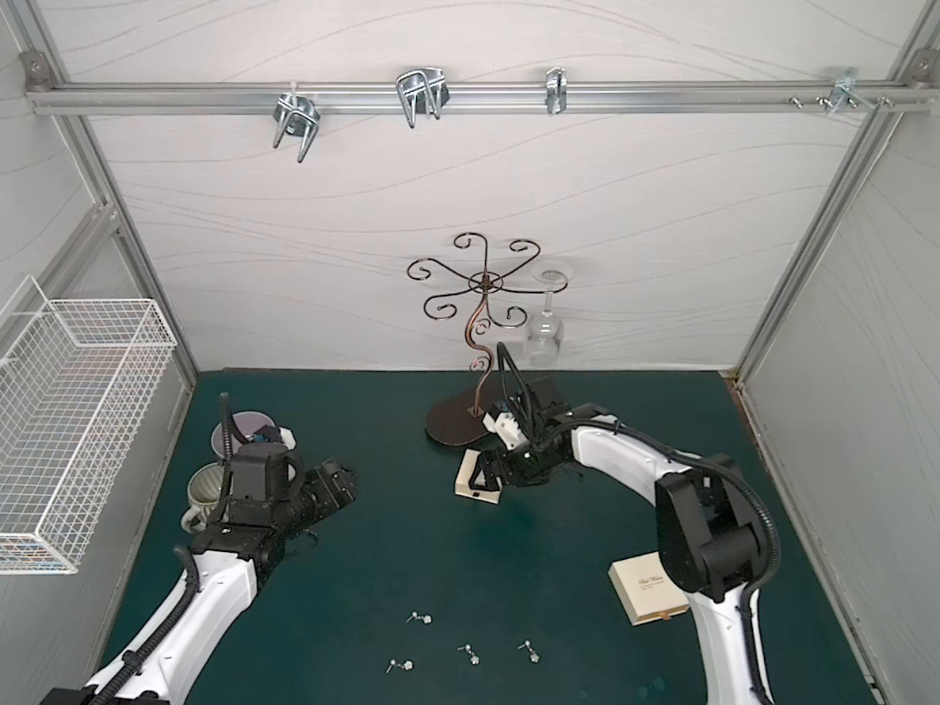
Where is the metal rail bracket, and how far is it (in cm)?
(846, 89), 78.7 cm
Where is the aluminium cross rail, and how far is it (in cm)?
(464, 96), 80.9 cm
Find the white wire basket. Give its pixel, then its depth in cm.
(86, 381), 78.3 cm
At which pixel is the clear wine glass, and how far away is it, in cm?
(544, 331), 98.3 cm
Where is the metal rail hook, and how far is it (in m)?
(556, 93), 0.808 m
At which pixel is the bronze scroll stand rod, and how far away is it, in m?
(488, 370), 1.084 m
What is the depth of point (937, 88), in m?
0.796
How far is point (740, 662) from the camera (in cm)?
62.8
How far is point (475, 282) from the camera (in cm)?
93.8
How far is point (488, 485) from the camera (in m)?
0.932
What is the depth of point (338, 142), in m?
0.889
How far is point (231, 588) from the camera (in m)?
0.552
